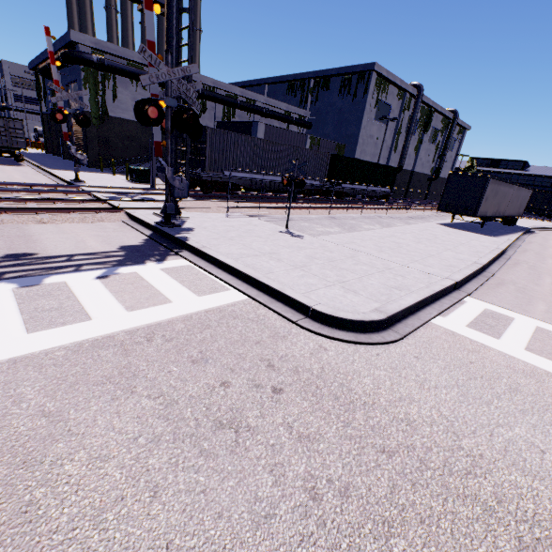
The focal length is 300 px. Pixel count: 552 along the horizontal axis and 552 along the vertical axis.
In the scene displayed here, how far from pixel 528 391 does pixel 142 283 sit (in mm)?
7167

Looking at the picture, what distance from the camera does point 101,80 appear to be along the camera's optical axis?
92.2 feet

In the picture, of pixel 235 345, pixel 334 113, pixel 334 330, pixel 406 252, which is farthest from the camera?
pixel 334 113

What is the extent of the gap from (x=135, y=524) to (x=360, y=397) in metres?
2.83

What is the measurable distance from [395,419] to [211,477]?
2302mm

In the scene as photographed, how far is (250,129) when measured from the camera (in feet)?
108

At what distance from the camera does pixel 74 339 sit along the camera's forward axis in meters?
4.27

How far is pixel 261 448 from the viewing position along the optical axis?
3.03 metres

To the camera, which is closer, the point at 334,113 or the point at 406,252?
the point at 406,252

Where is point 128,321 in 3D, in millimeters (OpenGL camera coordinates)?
(-2461, -765, -4915)

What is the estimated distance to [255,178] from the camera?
855 inches

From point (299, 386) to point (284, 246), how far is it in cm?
657

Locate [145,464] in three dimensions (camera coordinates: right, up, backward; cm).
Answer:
(-121, -174, -269)

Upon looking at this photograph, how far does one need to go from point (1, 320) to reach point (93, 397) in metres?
2.48

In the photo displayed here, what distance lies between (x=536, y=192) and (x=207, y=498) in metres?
67.8

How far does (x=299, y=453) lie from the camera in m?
3.03

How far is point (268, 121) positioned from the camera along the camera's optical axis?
139 feet

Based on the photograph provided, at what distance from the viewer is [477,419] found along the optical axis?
390 cm

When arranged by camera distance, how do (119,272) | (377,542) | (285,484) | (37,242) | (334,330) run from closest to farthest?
(377,542) → (285,484) → (334,330) → (119,272) → (37,242)

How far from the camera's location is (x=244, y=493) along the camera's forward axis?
2.57 metres

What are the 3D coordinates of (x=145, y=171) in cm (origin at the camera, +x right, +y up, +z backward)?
(-962, 763, -2207)

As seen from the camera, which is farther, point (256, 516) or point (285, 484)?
point (285, 484)

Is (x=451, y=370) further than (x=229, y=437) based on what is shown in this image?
Yes
